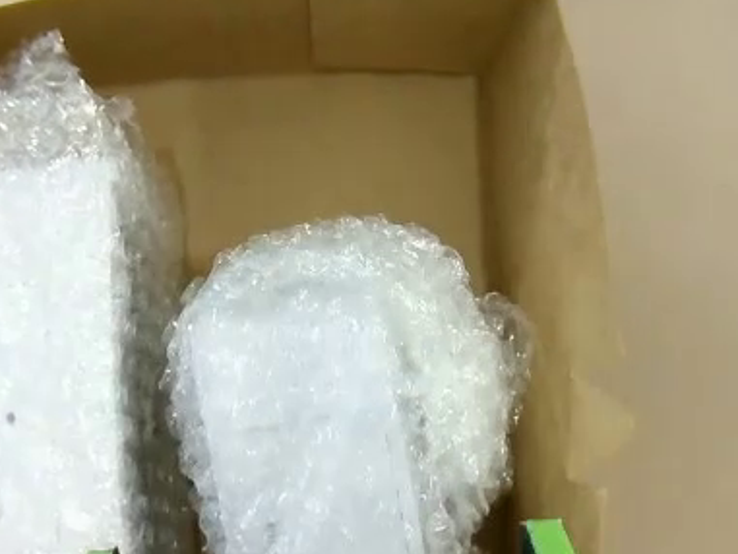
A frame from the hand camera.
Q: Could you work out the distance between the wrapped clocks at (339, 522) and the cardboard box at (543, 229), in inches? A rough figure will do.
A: 4 in
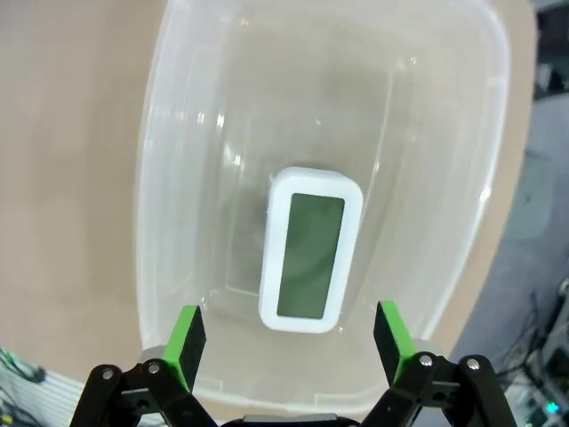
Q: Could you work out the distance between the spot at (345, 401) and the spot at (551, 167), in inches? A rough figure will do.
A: 57 in
